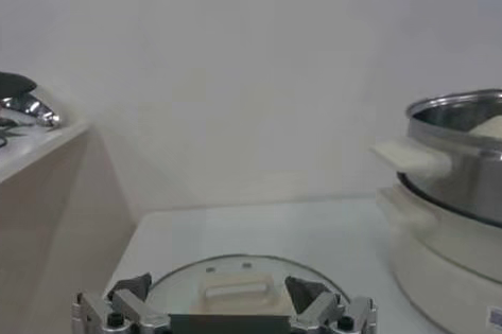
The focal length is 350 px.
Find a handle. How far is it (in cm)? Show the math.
Position in the image: (416, 160)
Endpoints: (379, 144), (448, 173)
Span in the image = √((448 − 379)² + (173 − 144)²) = 75 px
Physical span ≈ 7.4 cm
Distance from the camera = focal length × physical span ÷ span in the image = 350 × 7.4 ÷ 75 = 34.5 cm
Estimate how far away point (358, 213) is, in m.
0.618
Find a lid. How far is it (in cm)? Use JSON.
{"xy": [230, 283], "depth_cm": 38.9}
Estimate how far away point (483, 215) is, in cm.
29.5
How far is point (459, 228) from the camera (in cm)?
31.9
